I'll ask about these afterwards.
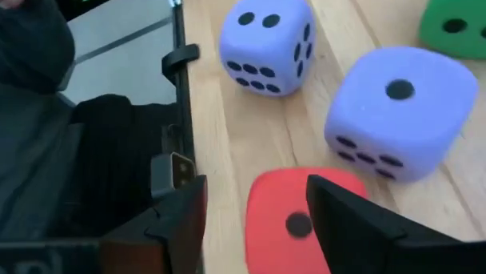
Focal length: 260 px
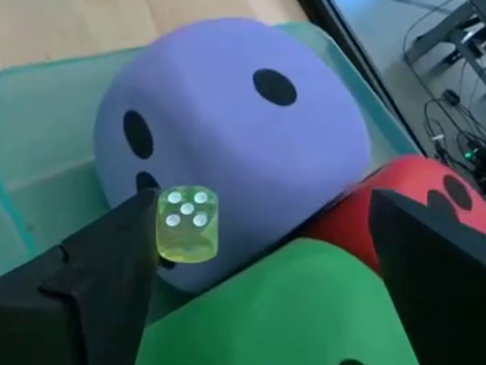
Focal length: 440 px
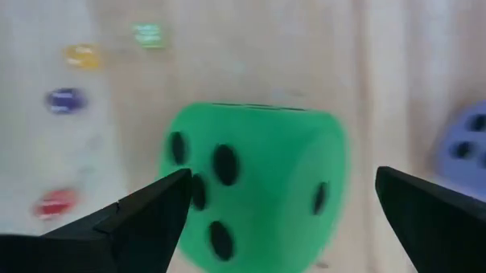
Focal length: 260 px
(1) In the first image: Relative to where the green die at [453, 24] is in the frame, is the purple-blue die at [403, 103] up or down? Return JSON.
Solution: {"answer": "down"}
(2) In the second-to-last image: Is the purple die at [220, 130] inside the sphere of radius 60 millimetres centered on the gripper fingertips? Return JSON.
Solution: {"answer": true}
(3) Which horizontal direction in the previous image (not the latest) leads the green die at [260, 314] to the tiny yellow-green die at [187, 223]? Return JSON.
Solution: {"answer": "left"}
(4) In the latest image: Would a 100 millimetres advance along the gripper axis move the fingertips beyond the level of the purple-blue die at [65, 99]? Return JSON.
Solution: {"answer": true}
